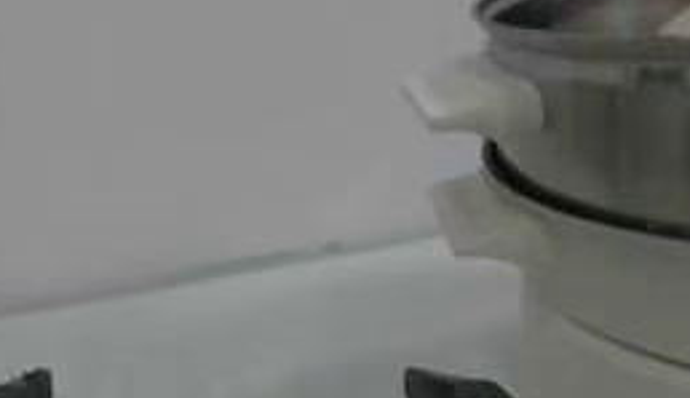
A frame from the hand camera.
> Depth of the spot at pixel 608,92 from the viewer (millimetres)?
about 330 mm
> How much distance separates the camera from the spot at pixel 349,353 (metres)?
about 0.579 m
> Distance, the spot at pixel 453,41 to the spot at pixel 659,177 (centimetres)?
about 38.7 cm
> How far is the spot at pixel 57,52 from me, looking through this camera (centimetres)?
about 65.3 cm
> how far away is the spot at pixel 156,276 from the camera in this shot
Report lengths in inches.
about 28.5 in
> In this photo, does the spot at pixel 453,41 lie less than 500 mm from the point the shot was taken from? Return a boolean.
false
